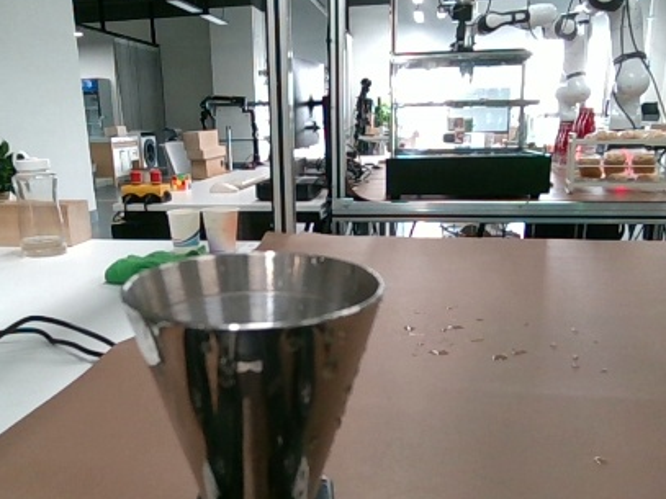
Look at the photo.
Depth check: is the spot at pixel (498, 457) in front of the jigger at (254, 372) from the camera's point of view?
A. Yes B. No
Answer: B
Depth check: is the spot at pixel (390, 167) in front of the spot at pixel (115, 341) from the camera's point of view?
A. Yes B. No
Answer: B
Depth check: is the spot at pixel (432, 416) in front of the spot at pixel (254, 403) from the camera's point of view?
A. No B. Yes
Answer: A
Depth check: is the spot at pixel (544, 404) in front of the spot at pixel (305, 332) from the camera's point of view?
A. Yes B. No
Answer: B
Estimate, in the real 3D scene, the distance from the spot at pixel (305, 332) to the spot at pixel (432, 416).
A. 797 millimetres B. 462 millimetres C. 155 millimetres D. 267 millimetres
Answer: B
